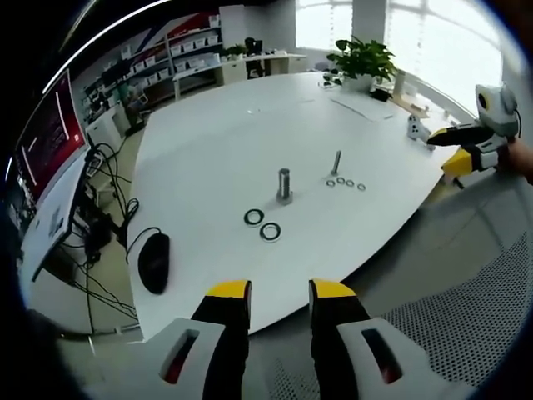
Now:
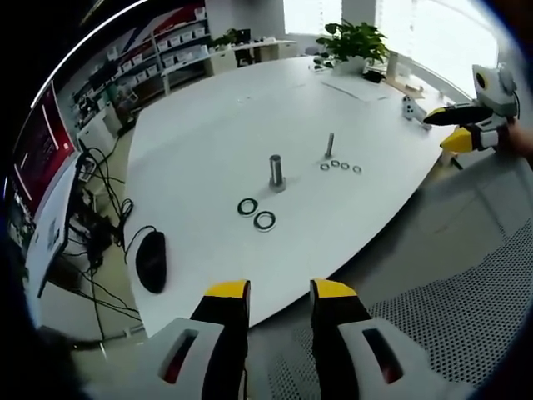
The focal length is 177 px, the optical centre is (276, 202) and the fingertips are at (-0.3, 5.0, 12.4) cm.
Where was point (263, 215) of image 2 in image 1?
[269, 226]
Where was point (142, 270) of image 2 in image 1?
[144, 270]
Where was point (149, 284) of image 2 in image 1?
[150, 285]
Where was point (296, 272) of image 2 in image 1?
[298, 282]
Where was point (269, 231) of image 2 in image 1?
[274, 242]
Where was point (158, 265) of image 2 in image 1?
[161, 267]
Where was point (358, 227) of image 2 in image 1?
[361, 243]
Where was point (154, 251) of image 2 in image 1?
[158, 252]
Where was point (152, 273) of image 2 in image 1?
[154, 274]
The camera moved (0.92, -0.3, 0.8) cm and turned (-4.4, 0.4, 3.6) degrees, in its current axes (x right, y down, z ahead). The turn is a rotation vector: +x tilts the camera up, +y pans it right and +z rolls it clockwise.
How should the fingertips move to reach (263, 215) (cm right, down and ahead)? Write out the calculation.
Match in image 1: (269, 226)
Lens distortion: small
With the camera's turn undone = (269, 226) rotated by (4.4, -0.4, -3.6) degrees = (269, 213)
Parallax in x = 269 − 263 = 6 px, too small to triangulate
Depth by eye ≈ 28.7 cm
Right of the camera = (x − centre x) × depth / focal length = (263 − 276) × 28.7 / 177 = -2.1 cm
Down from the camera = (y − centre y) × depth / focal length = (215 − 202) × 28.7 / 177 = 2.1 cm
From the fingertips = (right, down, depth) − fingertips = (-2.1, 2.1, 28.7) − (-0.3, 5.0, 12.4) = (-1.8, -2.9, 16.3) cm
If I closed now, would that point be between the fingertips? no
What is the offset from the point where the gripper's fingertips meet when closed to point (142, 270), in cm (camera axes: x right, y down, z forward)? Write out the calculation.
Match in image 1: (144, 270)
Lens distortion: too large to triangulate
Depth by eye ≈ 20.9 cm
Right of the camera ≈ -21.7 cm
Down from the camera ≈ 10.9 cm
From the fingertips = (right, down, depth) − fingertips = (-21.7, 10.9, 20.9) − (-0.3, 5.0, 12.4) = (-21.4, 5.9, 8.5) cm
If I closed now, would that point be between the fingertips? no
